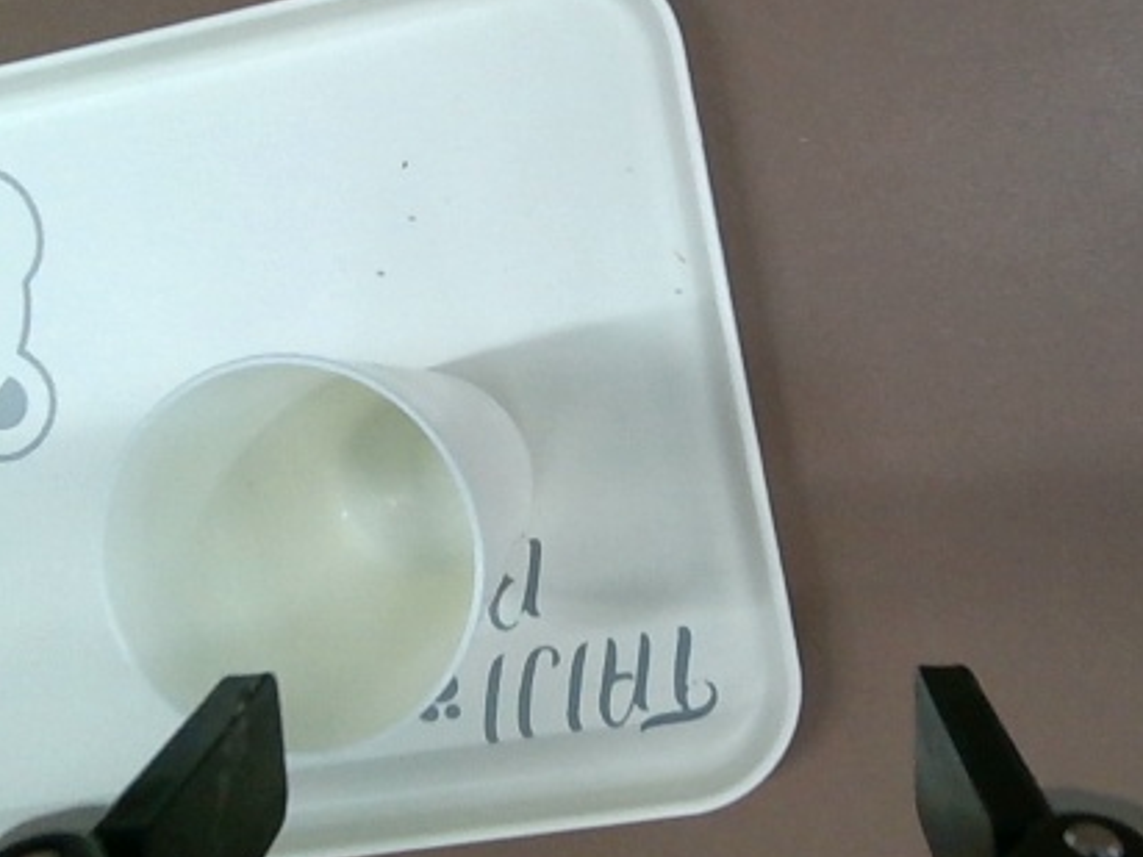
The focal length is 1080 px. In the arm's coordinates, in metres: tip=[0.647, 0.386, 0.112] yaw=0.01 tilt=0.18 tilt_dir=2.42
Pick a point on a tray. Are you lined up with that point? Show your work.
Tray: pixel (334, 153)
Where the gripper would land: (683, 533)
Error right in the picture ≈ -0.091 m
Error up in the picture ≈ 0.100 m
Picture right, in the arm's axes = (cos(yaw), sin(yaw)) = (cos(0.01), sin(0.01)) = (1.000, 0.010)
Picture up, in the arm's axes = (-sin(yaw), cos(yaw)) = (-0.010, 1.000)
Move = error right × picture right + error up × picture up = -0.091 × (1.000, 0.010) + 0.100 × (-0.010, 1.000) = (-0.092, 0.099) m
New position = tip + move = (0.647, 0.386) + (-0.092, 0.099) = (0.555, 0.485) m
Length of the move = √((-0.092)² + 0.099²) = 0.135 m
Lined up (within 0.02 m)? 0.135 ≥ 0.02, so no
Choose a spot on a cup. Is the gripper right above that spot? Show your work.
Cup: pixel (303, 544)
Where the gripper would land: (683, 533)
Error right in the picture ≈ -0.101 m
Error up in the picture ≈ -0.004 m
Picture right, in the arm's axes = (cos(yaw), sin(yaw)) = (cos(0.01), sin(0.01)) = (1.000, 0.010)
Picture up, in the arm's axes = (-sin(yaw), cos(yaw)) = (-0.010, 1.000)
Move = error right × picture right + error up × picture up = -0.101 × (1.000, 0.010) + (-0.004) × (-0.010, 1.000) = (-0.101, -0.005) m
New position = tip + move = (0.647, 0.386) + (-0.101, -0.005) = (0.546, 0.381) m
Length of the move = √((-0.101)² + (-0.005)²) = 0.101 m
Lined up (within 0.02 m)? 0.101 ≥ 0.02, so no
